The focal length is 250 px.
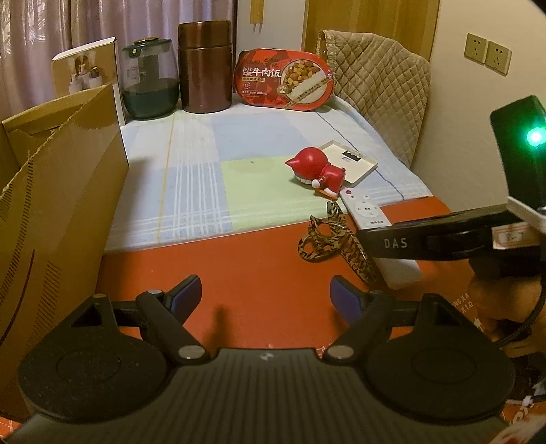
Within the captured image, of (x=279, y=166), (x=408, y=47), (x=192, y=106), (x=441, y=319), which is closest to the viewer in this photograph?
(x=441, y=319)

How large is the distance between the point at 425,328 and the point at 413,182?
339 mm

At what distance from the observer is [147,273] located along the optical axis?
0.209 metres

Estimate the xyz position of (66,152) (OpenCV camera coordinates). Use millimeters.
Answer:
(-159, -52, 151)

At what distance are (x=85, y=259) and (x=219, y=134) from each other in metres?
0.301

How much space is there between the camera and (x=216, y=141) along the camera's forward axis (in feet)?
1.273

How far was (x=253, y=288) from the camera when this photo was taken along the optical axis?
0.207m

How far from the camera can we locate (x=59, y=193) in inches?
5.56

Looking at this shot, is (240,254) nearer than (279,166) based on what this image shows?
Yes

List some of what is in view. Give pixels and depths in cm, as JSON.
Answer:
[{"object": "cardboard box", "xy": [51, 212], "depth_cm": 12.9}]

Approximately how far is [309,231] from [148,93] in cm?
41.4

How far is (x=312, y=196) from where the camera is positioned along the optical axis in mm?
300

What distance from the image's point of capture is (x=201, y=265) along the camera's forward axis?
0.726 ft

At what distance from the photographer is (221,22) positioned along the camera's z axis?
1.238 feet

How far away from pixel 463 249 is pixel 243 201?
8.97 inches

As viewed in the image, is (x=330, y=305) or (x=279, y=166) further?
(x=279, y=166)

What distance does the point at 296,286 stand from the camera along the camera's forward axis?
0.692ft

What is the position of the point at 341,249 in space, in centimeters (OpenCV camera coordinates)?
(7.2, 3.1, 24.0)
